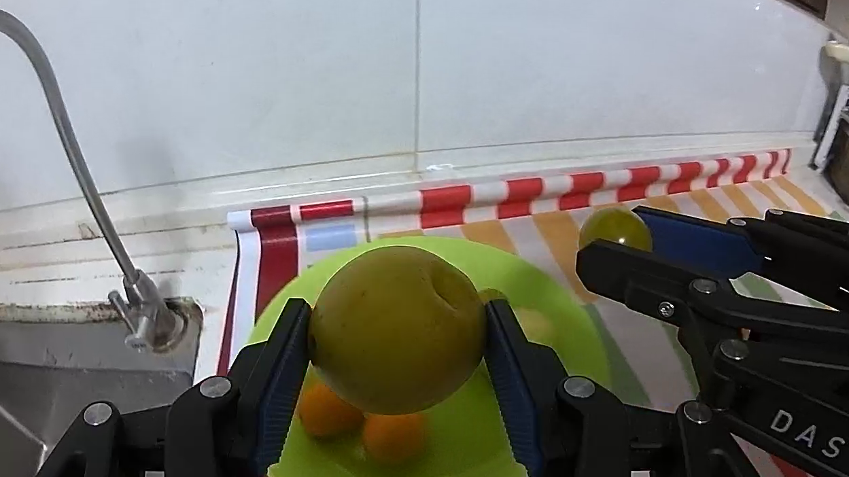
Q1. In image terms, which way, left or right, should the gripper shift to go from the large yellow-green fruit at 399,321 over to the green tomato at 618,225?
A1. right

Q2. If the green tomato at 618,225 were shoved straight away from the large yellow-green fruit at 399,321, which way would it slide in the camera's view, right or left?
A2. right

